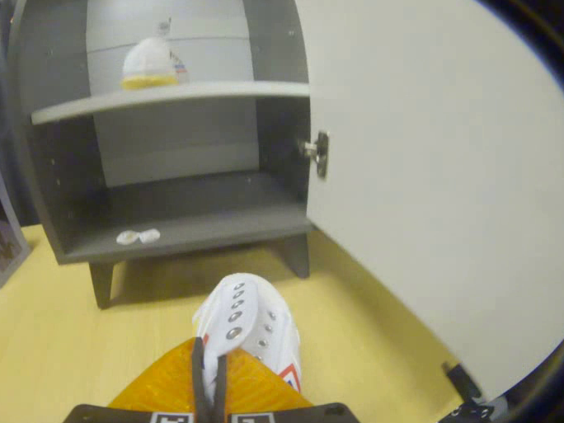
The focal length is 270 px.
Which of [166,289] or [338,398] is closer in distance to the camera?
[338,398]

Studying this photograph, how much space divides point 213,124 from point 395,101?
434mm

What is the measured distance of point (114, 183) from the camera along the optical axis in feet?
1.672

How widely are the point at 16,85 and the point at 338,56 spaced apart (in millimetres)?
352

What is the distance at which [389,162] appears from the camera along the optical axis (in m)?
0.232

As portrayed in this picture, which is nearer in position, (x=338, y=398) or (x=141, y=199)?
(x=338, y=398)

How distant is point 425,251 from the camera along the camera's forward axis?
0.675 feet

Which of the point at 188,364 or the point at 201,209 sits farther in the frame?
the point at 201,209

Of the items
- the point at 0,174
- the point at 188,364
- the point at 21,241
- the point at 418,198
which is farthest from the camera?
the point at 21,241

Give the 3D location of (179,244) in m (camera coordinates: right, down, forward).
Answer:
(-0.126, 0.046, 0.313)

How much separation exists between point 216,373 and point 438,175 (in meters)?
0.210

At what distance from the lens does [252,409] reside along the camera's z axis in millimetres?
72

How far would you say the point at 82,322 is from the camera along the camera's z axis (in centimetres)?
29.4

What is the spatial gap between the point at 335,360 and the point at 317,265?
213 mm

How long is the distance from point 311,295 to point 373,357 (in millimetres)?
154

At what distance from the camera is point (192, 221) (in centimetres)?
36.6

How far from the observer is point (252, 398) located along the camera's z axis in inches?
3.15

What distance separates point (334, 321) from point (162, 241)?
275 millimetres

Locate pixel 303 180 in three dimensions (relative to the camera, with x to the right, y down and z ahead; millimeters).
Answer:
(33, -54, 409)

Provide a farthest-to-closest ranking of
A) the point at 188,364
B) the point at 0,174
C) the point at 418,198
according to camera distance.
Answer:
the point at 0,174
the point at 418,198
the point at 188,364

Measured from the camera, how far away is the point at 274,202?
43.6 cm

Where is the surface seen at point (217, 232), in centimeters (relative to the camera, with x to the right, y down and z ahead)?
(-8.3, 3.1, 33.9)

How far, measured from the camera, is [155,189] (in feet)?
1.582
